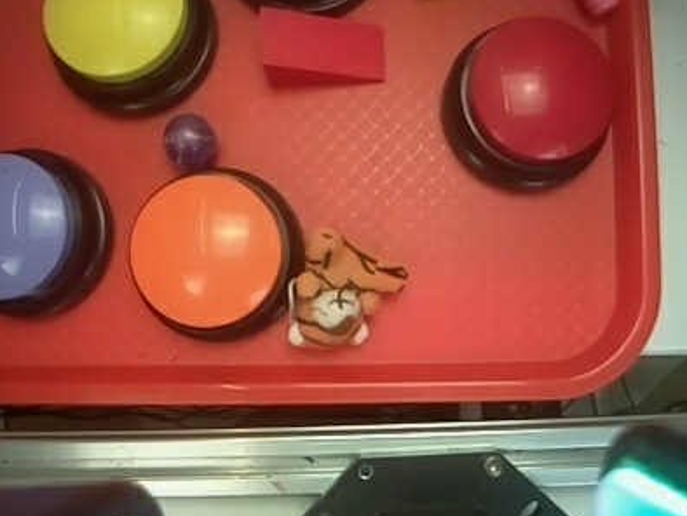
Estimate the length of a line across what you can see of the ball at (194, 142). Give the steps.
Physical size ≈ 2.5 cm
Edges: (164, 142), (217, 142)
Size in the image = 217 - 164 = 53 px
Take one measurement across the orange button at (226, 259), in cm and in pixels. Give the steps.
Physical size ≈ 7.7 cm
Edges: (139, 212), (285, 292)
Size in the image = √((285 - 139)² + (292 - 212)²) = 166 px
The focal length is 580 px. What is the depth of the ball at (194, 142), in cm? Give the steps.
Depth = focal length · physical size / size in the image = 580 · 2.5 / 53 = 27.4 cm
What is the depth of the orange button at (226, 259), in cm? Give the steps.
Depth = focal length · physical size / size in the image = 580 · 7.7 / 166 = 26.9 cm
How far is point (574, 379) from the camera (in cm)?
28.7
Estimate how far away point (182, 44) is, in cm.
27.3
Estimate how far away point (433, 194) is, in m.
0.30
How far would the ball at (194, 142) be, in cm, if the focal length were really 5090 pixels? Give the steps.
Depth = focal length · physical size / size in the image = 5090 · 2.5 / 53 = 240.1 cm
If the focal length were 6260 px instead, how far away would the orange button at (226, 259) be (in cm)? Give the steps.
Depth = focal length · physical size / size in the image = 6260 · 7.7 / 166 = 290.4 cm
